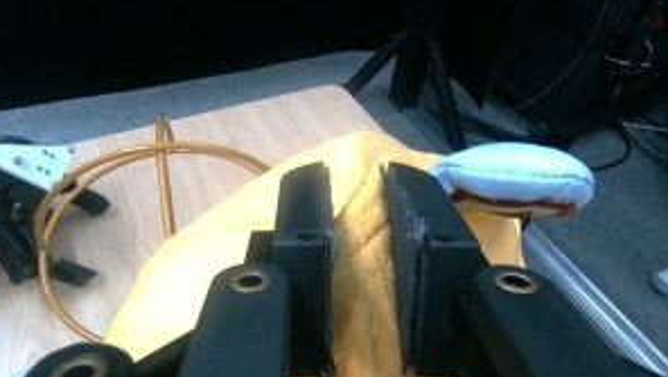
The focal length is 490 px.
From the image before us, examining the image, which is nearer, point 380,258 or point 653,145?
point 380,258

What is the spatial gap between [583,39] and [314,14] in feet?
2.67

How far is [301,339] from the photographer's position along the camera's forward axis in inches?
3.14

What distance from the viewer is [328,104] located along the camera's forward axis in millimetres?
739

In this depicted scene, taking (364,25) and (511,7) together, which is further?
(364,25)

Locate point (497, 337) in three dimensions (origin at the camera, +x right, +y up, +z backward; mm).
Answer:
(21, -19, -65)

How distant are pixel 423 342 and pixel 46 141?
1655 millimetres

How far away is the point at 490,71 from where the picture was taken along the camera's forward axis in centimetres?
162.1

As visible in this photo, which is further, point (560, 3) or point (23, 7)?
point (560, 3)

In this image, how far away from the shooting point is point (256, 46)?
1609 millimetres

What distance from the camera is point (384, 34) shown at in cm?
183.2

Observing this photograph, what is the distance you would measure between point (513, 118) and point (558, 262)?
2.088 ft

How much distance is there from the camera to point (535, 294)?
2.74 inches

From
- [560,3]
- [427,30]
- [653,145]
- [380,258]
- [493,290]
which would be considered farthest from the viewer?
[653,145]

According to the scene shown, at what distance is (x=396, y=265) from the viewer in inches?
3.67

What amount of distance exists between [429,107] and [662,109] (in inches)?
38.25

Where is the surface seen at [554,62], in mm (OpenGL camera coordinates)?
(666, 384, -1520)

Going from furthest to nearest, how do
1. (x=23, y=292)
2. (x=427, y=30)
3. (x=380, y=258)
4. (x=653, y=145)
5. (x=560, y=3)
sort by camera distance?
(x=653, y=145), (x=427, y=30), (x=560, y=3), (x=23, y=292), (x=380, y=258)

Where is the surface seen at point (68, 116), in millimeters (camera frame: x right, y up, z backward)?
(-848, 231, -1517)

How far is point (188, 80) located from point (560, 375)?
1650mm

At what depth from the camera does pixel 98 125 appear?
59.14 inches

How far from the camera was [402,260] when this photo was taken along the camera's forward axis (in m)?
0.09
